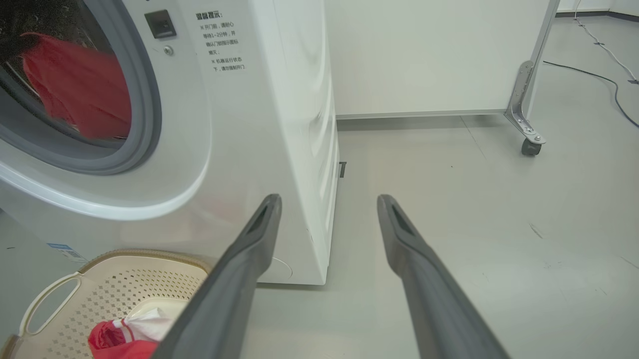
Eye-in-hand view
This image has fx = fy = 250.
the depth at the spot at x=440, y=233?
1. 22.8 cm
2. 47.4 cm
2

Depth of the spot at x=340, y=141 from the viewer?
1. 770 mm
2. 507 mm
1

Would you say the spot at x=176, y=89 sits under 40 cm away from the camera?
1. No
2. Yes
2

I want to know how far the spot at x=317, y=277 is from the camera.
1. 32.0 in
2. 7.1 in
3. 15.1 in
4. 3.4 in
3

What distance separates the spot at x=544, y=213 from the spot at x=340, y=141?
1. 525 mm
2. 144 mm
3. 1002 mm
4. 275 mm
1

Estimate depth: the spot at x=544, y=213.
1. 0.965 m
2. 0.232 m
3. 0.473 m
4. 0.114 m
3

